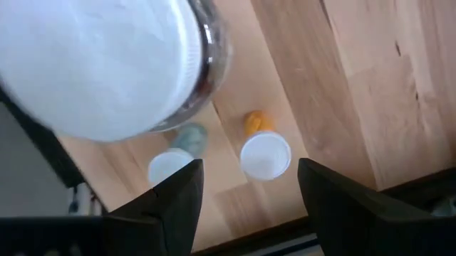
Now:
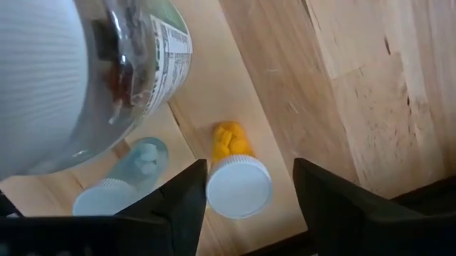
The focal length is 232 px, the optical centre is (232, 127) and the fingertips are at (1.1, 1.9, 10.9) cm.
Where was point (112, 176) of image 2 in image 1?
[175, 147]
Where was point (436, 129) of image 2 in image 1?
[443, 122]
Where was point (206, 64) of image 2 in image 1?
[242, 64]
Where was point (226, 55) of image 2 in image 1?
[259, 57]
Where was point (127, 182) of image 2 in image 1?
[187, 152]
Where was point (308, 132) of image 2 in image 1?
[326, 122]
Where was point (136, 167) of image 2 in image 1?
[184, 147]
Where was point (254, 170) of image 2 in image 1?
[278, 141]
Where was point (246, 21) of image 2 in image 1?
[276, 29]
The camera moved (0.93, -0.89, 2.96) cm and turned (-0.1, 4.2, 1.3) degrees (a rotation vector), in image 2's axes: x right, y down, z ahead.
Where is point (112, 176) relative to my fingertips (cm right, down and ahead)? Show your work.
In image 1: (175, 147)
Lens distortion: small
Corrected for the turn = (175, 147) rotated by (0.1, -4.2, -1.3) degrees = (157, 149)
Parallax in x = 157 - 112 = 45 px
Pixels from centre = 157 - 232 = -75 px
Depth = (focal length · move right - pixels from centre · move ahead) / parallax = (232 · 0.93 - (-75) · 2.96) / 45 = (215.76 - (-222)) / 45 = 437.76 / 45 = 9.7 cm
Right of the camera = (x - centre x) · depth / focal length = (112 - 232) · 9.7 / 232 = -5.0 cm
Down from the camera = (y - centre y) · depth / focal length = (176 - 127) · 9.7 / 232 = 2.0 cm
From the fingertips = (right, down, depth) - fingertips = (-5.0, 2.0, 9.7) - (1.1, 1.9, 10.9) = (-6.1, 0.1, -1.2) cm
If I closed now, would that point be between the fingertips? no
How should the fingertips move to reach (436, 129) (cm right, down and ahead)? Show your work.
In image 1: (443, 122)
Lens distortion: small
Corrected for the turn = (443, 122) rotated by (0.1, -4.2, -1.3) degrees = (414, 118)
Parallax in x = 414 - 436 = -22 px
Pixels from centre = 414 - 232 = 182 px
Depth = (focal length · move right - pixels from centre · move ahead) / parallax = (232 · 0.93 - 182 · 2.96) / (-22) = (215.76 - 538.72) / (-22) = -322.96 / (-22) = 14.7 cm
Right of the camera ≈ 13.1 cm
Down from the camera ≈ 0.1 cm
From the fingertips = (right, down, depth) - fingertips = (13.1, 0.1, 14.7) - (1.1, 1.9, 10.9) = (12.0, -1.8, 3.8) cm
If I closed now, would that point be between the fingertips? no
